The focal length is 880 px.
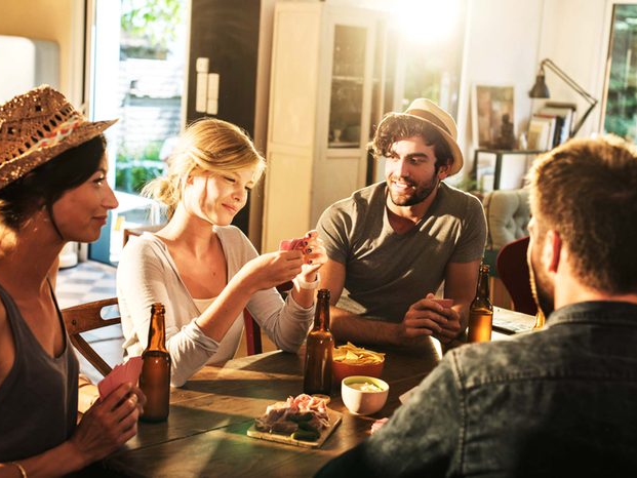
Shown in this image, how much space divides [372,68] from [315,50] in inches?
21.6

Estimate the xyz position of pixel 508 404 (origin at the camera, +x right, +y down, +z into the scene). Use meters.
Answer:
(0.23, 0.20, 1.09)

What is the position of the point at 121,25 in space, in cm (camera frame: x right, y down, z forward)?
(-152, -165, 684)

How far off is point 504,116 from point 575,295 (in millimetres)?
6374

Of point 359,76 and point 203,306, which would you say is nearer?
point 203,306

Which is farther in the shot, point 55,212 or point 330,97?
point 330,97

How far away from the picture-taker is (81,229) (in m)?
1.66

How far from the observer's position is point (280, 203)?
5742 mm

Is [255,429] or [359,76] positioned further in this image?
[359,76]

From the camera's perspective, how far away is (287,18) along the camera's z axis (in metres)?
5.54

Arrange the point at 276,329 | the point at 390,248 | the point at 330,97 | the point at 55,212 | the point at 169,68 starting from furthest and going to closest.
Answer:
the point at 169,68
the point at 330,97
the point at 390,248
the point at 276,329
the point at 55,212

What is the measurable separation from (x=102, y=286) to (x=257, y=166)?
418 centimetres

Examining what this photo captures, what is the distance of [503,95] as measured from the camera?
24.0 ft

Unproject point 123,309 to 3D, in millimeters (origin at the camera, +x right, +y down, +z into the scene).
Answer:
(-486, 175, 2208)

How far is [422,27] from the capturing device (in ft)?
21.5

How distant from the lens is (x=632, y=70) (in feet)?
24.4

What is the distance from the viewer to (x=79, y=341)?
237 cm

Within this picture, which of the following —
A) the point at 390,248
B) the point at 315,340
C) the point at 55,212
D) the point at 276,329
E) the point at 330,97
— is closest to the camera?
the point at 55,212

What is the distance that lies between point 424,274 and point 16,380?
1.50 metres

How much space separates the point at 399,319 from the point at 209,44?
11.9 ft

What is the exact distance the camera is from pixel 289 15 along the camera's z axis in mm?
5522

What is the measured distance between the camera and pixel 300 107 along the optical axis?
556cm

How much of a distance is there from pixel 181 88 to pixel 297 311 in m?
4.98
